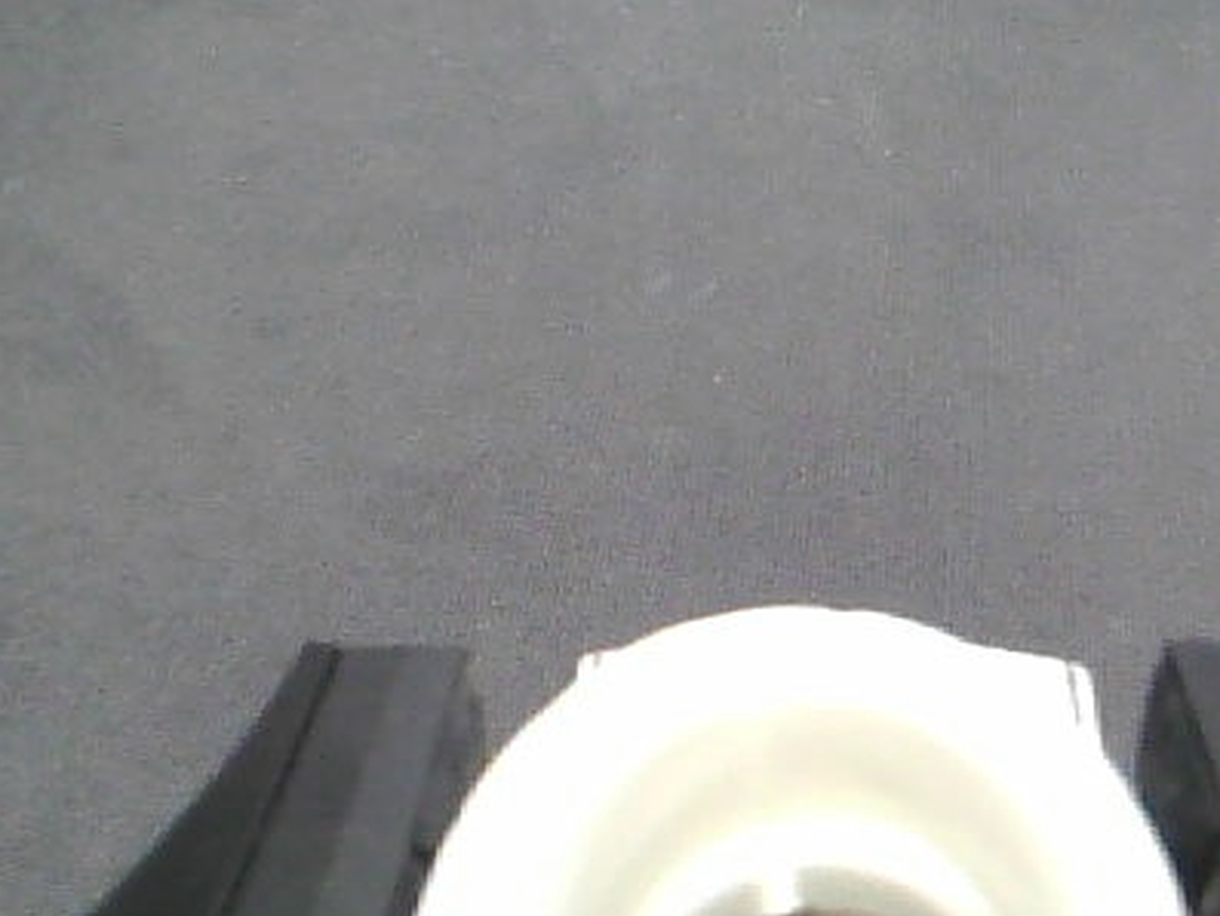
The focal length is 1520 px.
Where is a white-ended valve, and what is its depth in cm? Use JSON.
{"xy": [806, 868], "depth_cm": 10.2}
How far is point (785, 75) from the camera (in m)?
0.69
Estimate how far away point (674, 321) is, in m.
0.57
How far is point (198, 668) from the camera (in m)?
0.45
